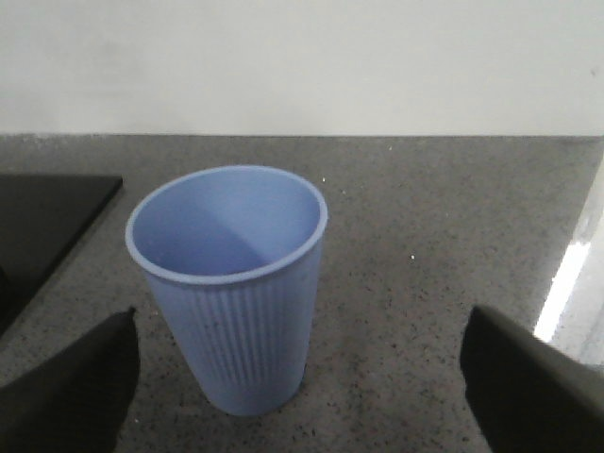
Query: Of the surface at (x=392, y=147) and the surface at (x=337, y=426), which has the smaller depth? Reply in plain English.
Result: The surface at (x=337, y=426) is closer to the camera.
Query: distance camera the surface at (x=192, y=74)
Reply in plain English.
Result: It's 18.2 inches away.
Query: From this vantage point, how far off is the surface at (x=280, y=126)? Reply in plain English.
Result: Roughly 19.2 inches.
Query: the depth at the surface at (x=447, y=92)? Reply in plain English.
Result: The depth is 17.7 inches.
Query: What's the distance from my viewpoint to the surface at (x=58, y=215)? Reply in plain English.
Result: Approximately 14.9 inches.
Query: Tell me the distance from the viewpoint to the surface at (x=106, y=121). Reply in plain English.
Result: The surface at (x=106, y=121) sits about 19.8 inches away.
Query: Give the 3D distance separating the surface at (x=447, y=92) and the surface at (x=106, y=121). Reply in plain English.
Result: Straight line: 14.0 inches.
